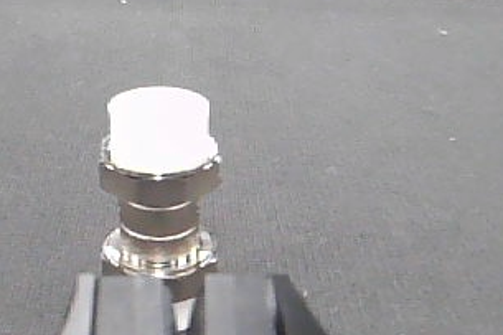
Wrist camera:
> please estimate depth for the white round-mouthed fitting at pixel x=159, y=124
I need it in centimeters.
31 cm
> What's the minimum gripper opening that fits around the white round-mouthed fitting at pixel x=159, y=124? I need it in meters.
0.04 m
